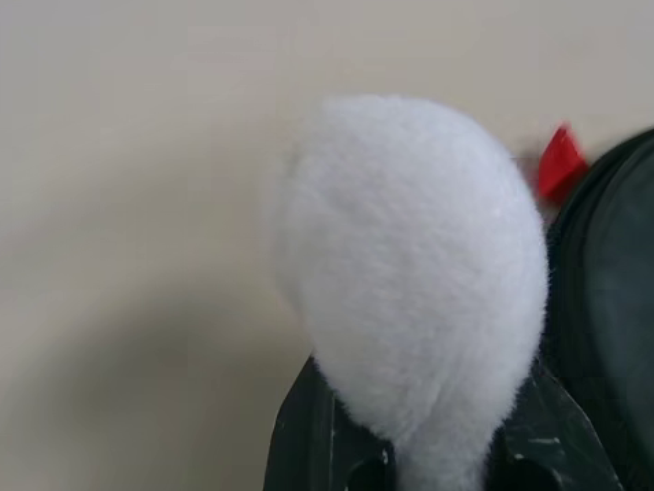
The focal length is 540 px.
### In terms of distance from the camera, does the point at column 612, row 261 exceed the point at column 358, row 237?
yep

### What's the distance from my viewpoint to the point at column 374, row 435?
~6.0 cm

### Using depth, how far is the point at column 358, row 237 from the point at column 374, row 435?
~2.3 cm

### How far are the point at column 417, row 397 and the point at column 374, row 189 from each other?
~2.4 cm

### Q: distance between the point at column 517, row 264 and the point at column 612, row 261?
~9.9 cm

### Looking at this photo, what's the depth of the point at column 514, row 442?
~5.8 cm

